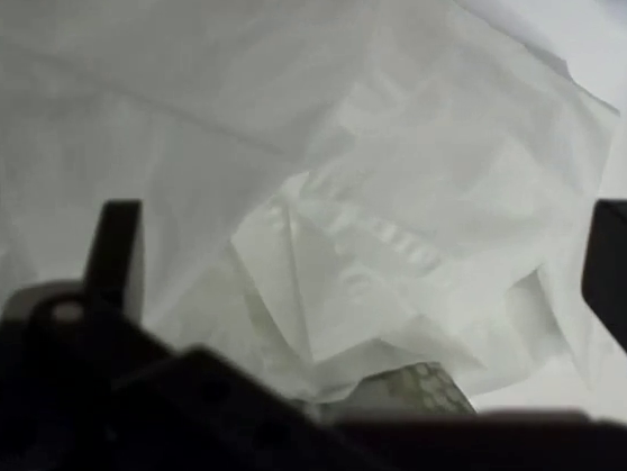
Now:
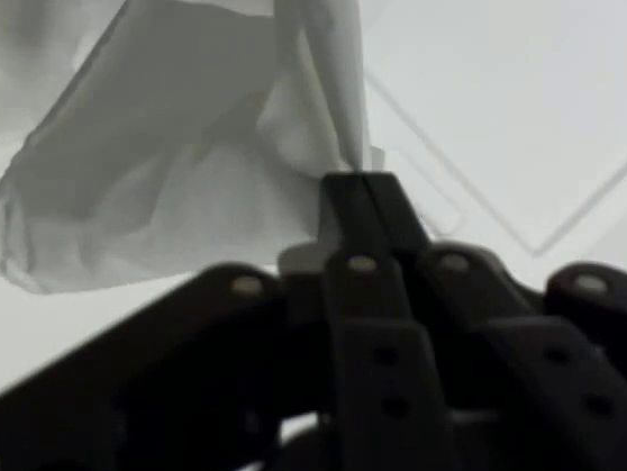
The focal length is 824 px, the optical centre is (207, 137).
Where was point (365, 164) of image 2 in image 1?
moved
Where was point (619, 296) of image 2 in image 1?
on the gripper
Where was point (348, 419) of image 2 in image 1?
on the gripper
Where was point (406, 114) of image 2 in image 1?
out of view
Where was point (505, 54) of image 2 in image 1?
out of view
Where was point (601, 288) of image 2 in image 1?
on the gripper
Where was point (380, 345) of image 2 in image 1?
on the gripper
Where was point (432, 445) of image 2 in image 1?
on the gripper
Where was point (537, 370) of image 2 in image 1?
on the gripper
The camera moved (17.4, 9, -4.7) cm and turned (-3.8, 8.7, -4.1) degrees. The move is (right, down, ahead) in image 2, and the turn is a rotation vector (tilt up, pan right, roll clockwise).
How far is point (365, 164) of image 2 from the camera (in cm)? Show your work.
In image 1: it moved, so can't triangulate
Depth by eye ≈ 17.2 cm
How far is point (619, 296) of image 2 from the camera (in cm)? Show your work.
In image 1: it moves with the camera, so can't triangulate
Depth by eye ≈ 11.7 cm
